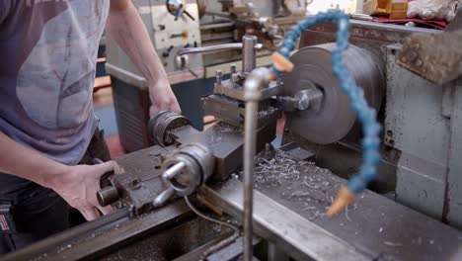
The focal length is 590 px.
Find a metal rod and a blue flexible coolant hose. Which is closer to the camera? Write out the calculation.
Metal rod: at (215, 48), depth ≈ 137.1 cm
Blue flexible coolant hose: at (347, 88), depth ≈ 90.2 cm
Depths: 90.2 < 137.1
Closer to the camera: blue flexible coolant hose
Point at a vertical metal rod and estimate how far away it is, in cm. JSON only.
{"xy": [249, 53], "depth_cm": 131.5}
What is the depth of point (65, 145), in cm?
171.2
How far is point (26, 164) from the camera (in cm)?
140.5
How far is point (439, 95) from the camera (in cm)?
120.2
